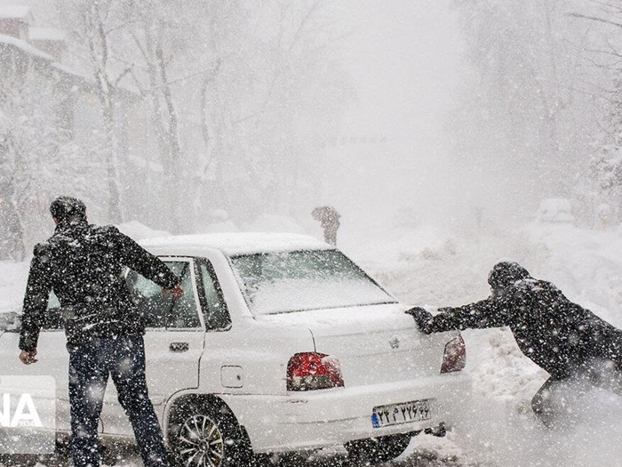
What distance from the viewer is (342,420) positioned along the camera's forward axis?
495 centimetres

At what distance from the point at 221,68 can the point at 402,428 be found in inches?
1572

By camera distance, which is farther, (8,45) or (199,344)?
(8,45)

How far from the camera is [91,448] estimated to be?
16.9 ft

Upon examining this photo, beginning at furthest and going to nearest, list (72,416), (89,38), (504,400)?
(89,38), (504,400), (72,416)

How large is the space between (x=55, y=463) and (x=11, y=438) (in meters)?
0.41

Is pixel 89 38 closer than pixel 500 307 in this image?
No

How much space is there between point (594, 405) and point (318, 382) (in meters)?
1.78

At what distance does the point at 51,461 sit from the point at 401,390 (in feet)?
9.45

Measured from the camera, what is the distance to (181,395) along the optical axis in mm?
5381

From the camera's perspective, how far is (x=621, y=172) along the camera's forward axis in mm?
20161

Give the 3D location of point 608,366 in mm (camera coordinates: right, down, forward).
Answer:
(1846, 828, 5261)

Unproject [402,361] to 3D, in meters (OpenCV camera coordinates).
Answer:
(0.57, 0.80, 5.28)

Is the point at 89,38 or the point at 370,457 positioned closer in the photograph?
the point at 370,457

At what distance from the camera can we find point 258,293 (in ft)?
18.1

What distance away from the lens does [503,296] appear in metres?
5.59

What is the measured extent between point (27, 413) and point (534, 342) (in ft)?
12.0

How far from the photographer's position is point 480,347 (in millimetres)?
10584

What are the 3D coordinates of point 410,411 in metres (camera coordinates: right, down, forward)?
(0.61, 1.09, 5.23)

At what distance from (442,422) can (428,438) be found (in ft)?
4.59

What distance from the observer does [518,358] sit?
31.3 ft

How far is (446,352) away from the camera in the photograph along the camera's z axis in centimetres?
558

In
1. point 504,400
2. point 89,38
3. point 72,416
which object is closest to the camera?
point 72,416
